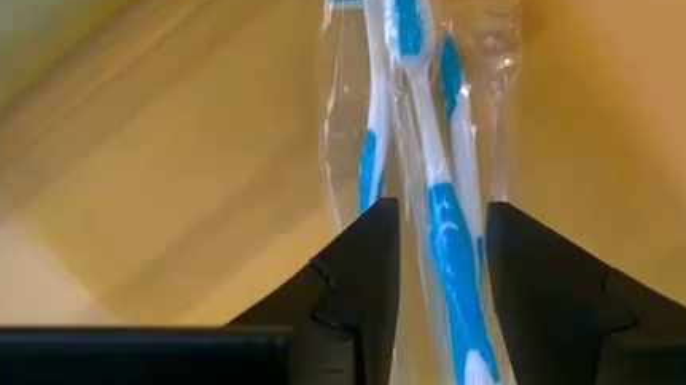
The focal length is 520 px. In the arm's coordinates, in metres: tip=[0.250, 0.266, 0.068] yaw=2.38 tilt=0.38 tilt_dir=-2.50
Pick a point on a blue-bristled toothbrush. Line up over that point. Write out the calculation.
Blue-bristled toothbrush: at (406, 3)
Going straight down, the gripper lands at: (427, 215)
Offset right in the picture ~ -0.006 m
Offset up in the picture ~ 0.056 m
Picture right, in the arm's axes = (cos(yaw), sin(yaw)) = (cos(2.38), sin(2.38)) = (-0.724, 0.690)
Picture up, in the arm's axes = (-sin(yaw), cos(yaw)) = (-0.690, -0.724)
Move = offset right * picture right + offset up * picture up = -0.006 * (-0.724, 0.690) + 0.056 * (-0.690, -0.724) = (-0.034, -0.045) m
Target = tip + move = (0.250, 0.266) + (-0.034, -0.045) = (0.216, 0.221) m
Length of the move = sqrt((-0.034)**2 + (-0.045)**2) = 0.056 m
Lined up already (within 0.02 m)? 0.056 >= 0.02, so no
